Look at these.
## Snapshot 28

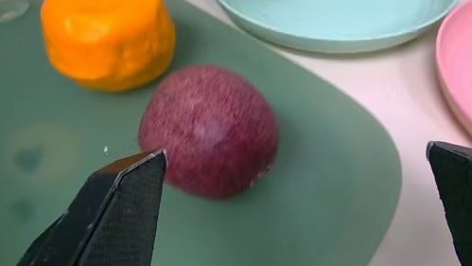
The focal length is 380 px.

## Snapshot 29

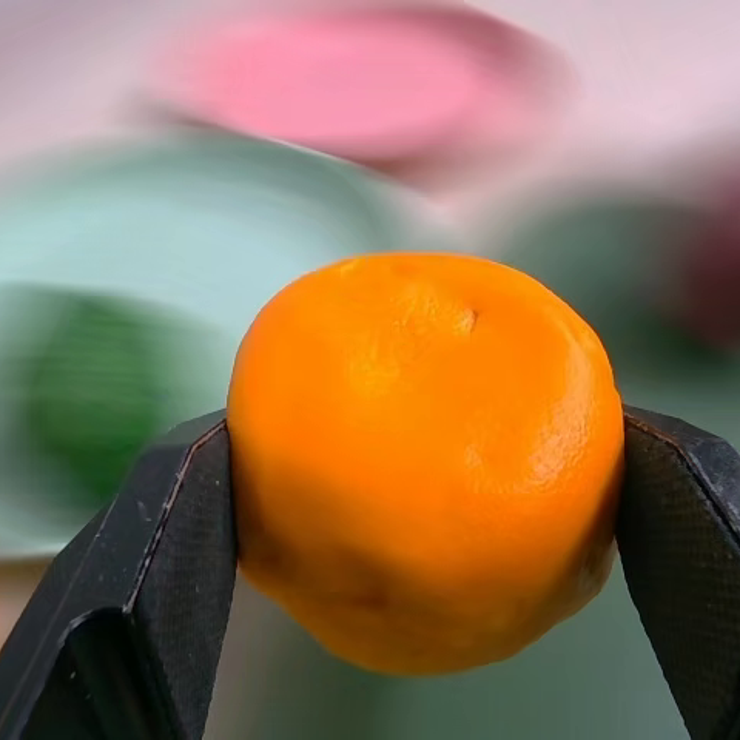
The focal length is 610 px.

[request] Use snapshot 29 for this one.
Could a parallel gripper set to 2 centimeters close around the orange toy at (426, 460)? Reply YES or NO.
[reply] NO
